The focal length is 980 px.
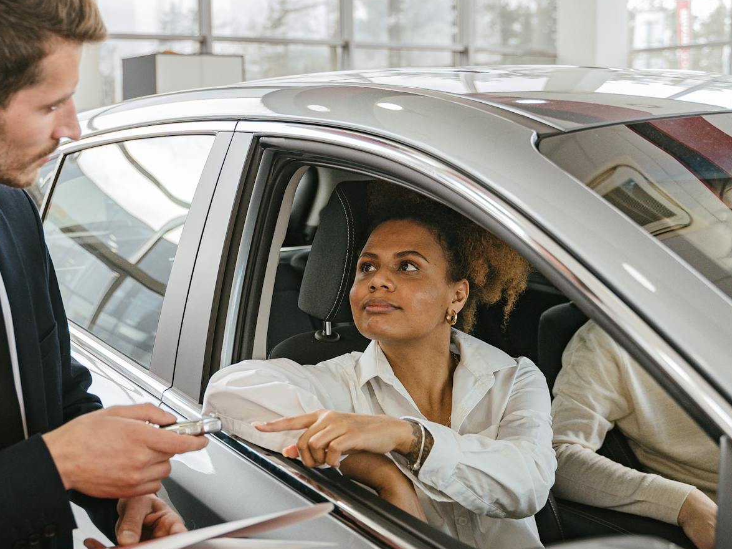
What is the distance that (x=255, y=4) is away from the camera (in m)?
9.74

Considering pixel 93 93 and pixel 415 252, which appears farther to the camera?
pixel 93 93

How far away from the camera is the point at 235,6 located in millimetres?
9608

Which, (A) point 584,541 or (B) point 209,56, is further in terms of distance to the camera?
(B) point 209,56

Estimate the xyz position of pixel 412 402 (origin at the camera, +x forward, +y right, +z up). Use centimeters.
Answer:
(154, 7, -20)

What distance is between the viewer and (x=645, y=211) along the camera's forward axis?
3.40ft

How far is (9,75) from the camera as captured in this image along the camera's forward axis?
1.02 metres

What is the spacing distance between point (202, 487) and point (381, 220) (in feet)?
1.82

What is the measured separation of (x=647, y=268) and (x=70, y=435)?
2.03 feet

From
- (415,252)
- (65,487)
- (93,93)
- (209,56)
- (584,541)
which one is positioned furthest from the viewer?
(93,93)

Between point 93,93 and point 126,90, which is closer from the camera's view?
point 126,90

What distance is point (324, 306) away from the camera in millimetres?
1637

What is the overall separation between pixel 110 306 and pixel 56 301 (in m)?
0.45

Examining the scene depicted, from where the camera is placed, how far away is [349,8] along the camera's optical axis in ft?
33.8

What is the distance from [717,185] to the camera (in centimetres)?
117

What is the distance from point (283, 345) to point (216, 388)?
0.29m

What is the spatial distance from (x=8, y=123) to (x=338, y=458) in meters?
0.56

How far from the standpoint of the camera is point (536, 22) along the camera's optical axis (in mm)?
12144

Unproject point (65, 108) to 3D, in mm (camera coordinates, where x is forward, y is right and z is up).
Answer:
(1094, -342, 189)

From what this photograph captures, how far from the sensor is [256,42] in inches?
384

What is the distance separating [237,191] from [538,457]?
0.59 m

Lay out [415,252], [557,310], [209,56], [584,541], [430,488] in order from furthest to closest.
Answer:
[209,56] → [557,310] → [415,252] → [430,488] → [584,541]

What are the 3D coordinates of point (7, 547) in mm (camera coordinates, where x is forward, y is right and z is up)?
(1061, -401, -306)
